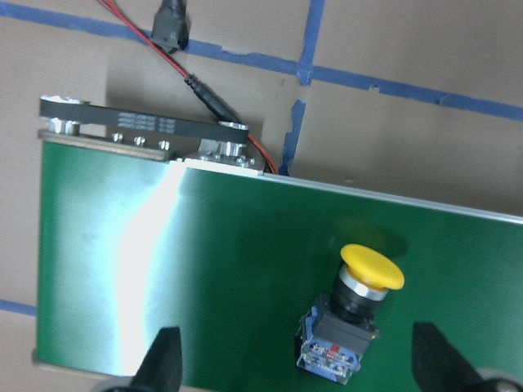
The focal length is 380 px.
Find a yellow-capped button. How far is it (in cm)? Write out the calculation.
Pixel: (368, 265)
Edges: (341, 253), (403, 284)
Apparent size = sqrt((403 - 341)**2 + (284 - 253)**2) = 69 px
Actual size ~ 3.7 cm
Depth = focal length * actual size / apparent size = 380 * 3.7 / 69 = 20.4 cm
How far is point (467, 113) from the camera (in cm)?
28.4
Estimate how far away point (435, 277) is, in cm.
23.5
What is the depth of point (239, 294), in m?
0.240
